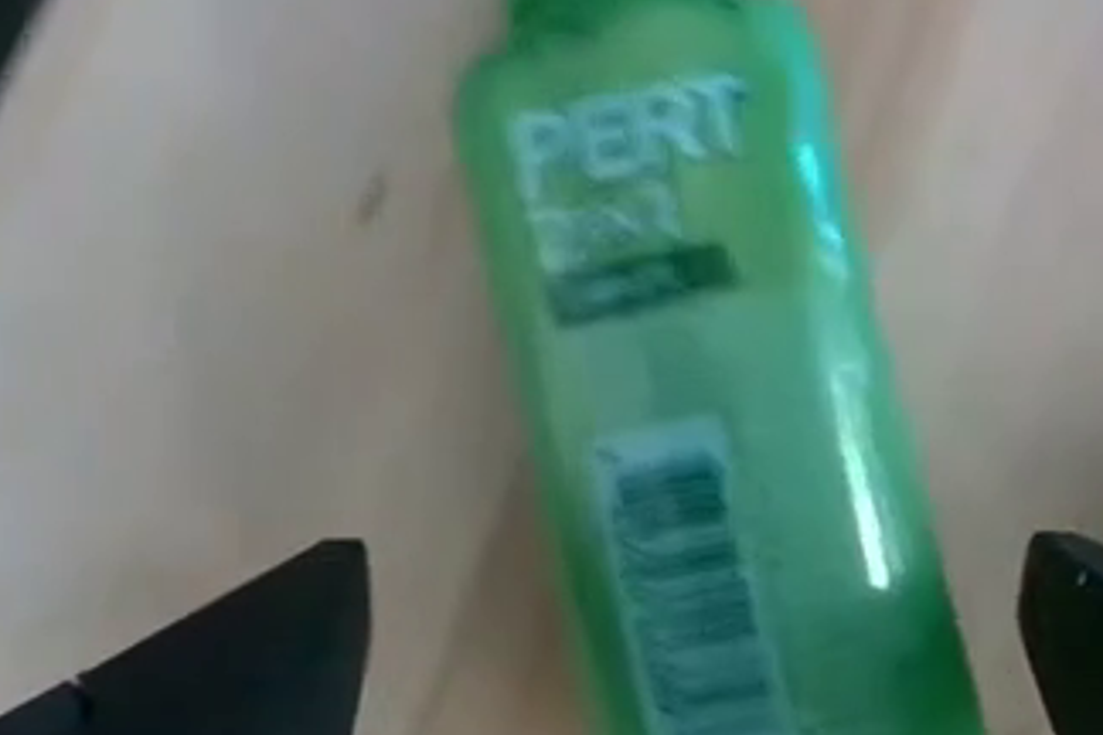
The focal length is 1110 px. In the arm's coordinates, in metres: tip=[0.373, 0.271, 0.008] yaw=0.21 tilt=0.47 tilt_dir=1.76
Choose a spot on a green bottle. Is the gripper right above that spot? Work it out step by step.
Green bottle: pixel (771, 641)
Going straight down, the gripper lands at: (722, 598)
Gap right in the picture: about 0.003 m
Gap up in the picture: about -0.003 m
Picture right, in the arm's axes = (cos(yaw), sin(yaw)) = (cos(0.21), sin(0.21)) = (0.978, 0.208)
Picture up, in the arm's axes = (-sin(yaw), cos(yaw)) = (-0.208, 0.978)
Move = gap right * picture right + gap up * picture up = 0.003 * (0.978, 0.208) + (-0.003) * (-0.208, 0.978) = (0.004, -0.002) m
New position = tip + move = (0.373, 0.271) + (0.004, -0.002) = (0.377, 0.269) m
Length of the move = sqrt(0.004^2 + (-0.002)^2) = 0.004 m
Lined up (within 0.02 m)? 0.004 < 0.02, so yes
